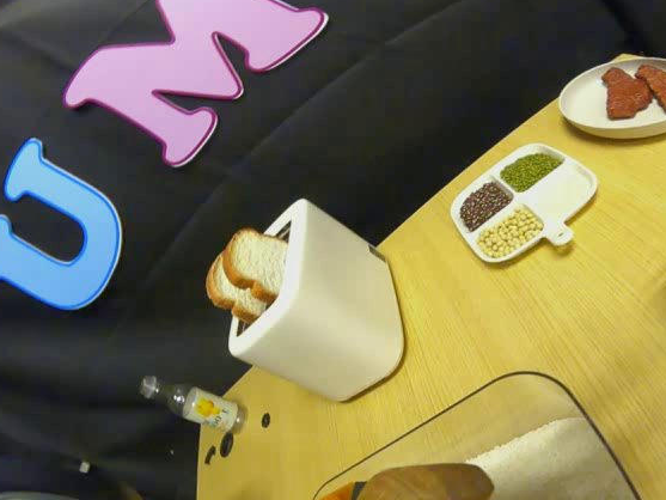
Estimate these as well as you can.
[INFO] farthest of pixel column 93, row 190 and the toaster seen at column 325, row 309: pixel column 93, row 190
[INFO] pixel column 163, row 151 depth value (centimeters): 54.4
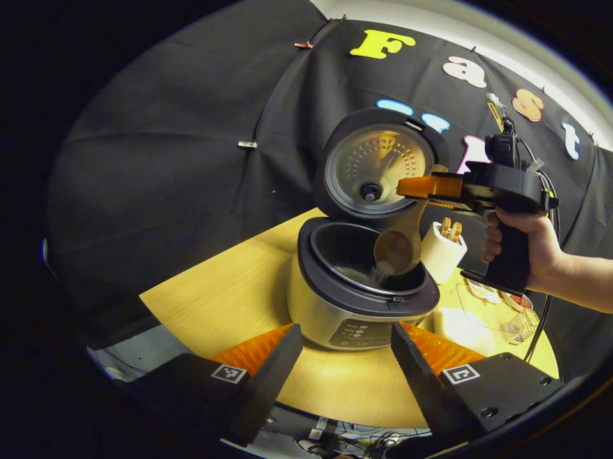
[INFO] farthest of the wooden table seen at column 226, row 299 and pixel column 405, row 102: pixel column 405, row 102
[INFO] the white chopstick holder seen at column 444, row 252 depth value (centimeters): 49.6
